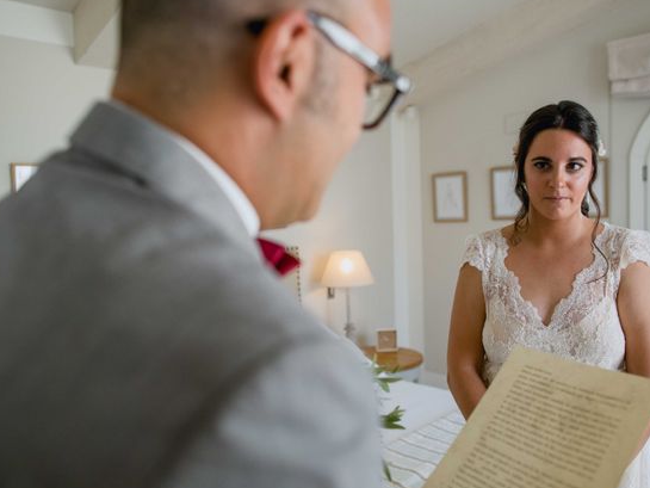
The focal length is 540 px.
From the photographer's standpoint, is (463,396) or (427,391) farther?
(427,391)

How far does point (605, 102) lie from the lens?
352 cm

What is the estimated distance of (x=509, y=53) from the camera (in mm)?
3759

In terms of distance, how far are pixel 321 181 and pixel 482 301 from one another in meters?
1.16

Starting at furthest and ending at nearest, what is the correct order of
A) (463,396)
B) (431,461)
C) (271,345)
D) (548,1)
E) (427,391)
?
(548,1), (427,391), (431,461), (463,396), (271,345)

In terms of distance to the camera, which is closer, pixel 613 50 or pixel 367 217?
pixel 613 50

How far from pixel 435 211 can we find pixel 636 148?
1.55 metres

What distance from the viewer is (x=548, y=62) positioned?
3.78 meters

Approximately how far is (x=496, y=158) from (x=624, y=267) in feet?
9.15

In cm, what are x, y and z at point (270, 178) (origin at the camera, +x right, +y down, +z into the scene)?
(-5, -6, 50)

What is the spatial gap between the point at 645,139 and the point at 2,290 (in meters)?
3.78

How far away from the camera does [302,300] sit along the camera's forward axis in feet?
14.7

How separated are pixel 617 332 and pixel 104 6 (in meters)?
2.73

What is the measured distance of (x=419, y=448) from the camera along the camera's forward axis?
2.11 metres

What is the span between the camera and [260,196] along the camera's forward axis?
51cm

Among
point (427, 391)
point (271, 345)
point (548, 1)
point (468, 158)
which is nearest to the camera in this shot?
point (271, 345)

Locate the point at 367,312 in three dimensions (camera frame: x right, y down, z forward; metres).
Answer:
(0.37, 0.59, 4.64)

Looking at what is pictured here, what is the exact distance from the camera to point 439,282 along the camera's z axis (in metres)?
4.53

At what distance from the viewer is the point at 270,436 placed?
302 millimetres

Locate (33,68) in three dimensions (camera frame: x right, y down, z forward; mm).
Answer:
(-1619, -974, 3064)

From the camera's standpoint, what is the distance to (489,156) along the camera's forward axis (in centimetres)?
413

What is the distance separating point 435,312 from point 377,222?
910 mm

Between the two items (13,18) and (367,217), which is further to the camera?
(367,217)
